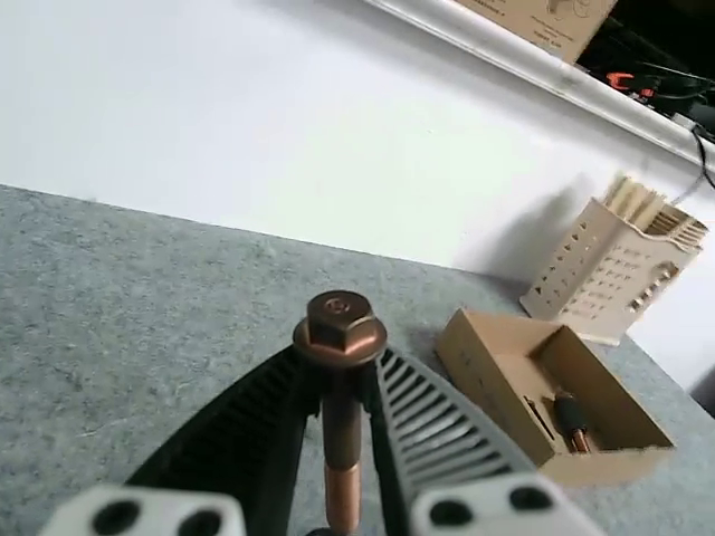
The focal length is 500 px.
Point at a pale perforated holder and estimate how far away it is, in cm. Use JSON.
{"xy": [609, 269], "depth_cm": 59.2}
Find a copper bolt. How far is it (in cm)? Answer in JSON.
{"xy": [341, 370], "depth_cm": 11.4}
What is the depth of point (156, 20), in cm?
38.5
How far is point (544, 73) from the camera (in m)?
0.503
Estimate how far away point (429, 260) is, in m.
0.635
